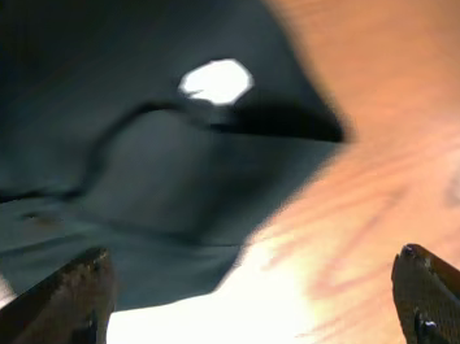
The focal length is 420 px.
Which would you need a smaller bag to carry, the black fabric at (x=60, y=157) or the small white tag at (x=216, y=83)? the small white tag
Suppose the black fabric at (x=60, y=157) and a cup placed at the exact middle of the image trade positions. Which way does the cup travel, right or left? left
